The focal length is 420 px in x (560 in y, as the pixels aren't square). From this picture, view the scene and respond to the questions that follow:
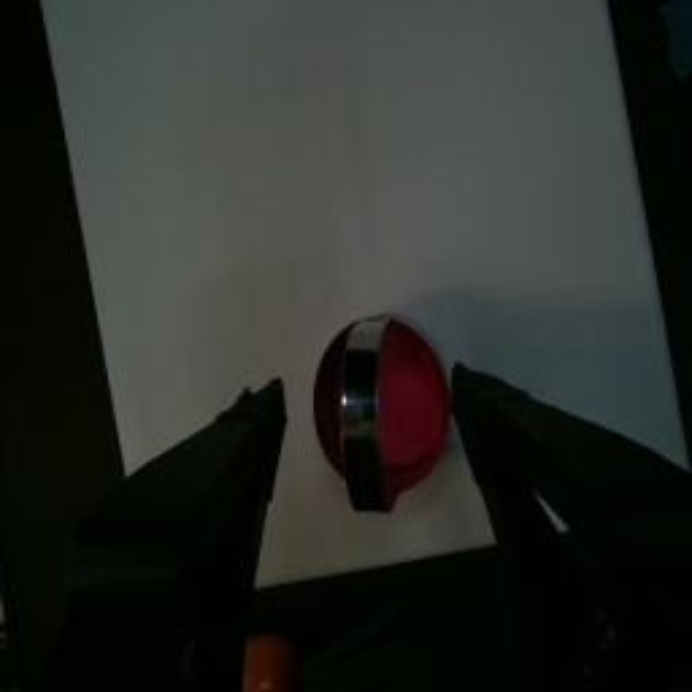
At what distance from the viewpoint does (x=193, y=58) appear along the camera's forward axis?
21.6 cm

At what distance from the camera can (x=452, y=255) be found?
0.193 m

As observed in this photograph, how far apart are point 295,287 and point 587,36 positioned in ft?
0.496

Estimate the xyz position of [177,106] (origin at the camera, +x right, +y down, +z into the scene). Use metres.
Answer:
(-0.088, -0.094, 0.220)

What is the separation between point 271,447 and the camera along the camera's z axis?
0.130 m

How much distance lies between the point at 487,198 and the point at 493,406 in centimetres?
10.0

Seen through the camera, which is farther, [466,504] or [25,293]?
[25,293]

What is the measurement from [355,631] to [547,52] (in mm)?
220

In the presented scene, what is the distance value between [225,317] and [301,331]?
4.2cm

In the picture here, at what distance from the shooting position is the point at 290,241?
210 mm

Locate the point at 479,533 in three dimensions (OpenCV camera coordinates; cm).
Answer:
(6.3, 6.6, 19.8)

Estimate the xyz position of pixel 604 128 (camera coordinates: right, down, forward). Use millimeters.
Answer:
(109, -69, 176)

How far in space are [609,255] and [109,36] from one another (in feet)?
0.863

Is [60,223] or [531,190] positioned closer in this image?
[531,190]

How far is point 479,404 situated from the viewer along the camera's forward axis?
122 millimetres

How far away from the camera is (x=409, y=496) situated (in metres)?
0.205

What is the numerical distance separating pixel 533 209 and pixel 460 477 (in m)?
0.096

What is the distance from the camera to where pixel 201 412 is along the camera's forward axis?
0.747 ft

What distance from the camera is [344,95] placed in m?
0.200

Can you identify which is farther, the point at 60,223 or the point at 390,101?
the point at 60,223

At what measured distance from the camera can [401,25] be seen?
19.2 centimetres
